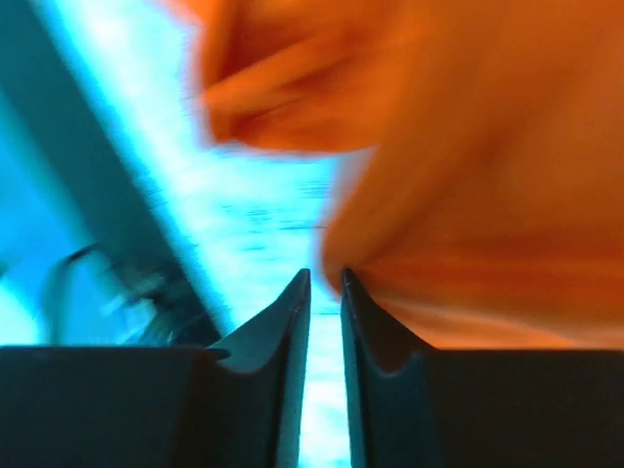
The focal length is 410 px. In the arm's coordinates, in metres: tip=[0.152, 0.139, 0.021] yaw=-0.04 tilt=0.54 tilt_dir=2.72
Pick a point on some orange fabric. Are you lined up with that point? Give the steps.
Orange fabric: at (500, 89)
Spot straight below the gripper: (334, 261)
Error right in the picture ≈ 0.042 m
Error up in the picture ≈ 0.074 m
Picture right, in the arm's axes = (cos(yaw), sin(yaw)) = (cos(-0.04), sin(-0.04)) = (0.999, -0.040)
Picture up, in the arm's axes = (-sin(yaw), cos(yaw)) = (0.040, 0.999)
Move = error right × picture right + error up × picture up = 0.042 × (0.999, -0.040) + 0.074 × (0.040, 0.999) = (0.045, 0.072) m
New position = tip + move = (0.152, 0.139) + (0.045, 0.072) = (0.197, 0.211) m
Length of the move = √(0.045² + 0.072²) = 0.085 m
Lined up (within 0.02 m)? 0.085 ≥ 0.02, so no
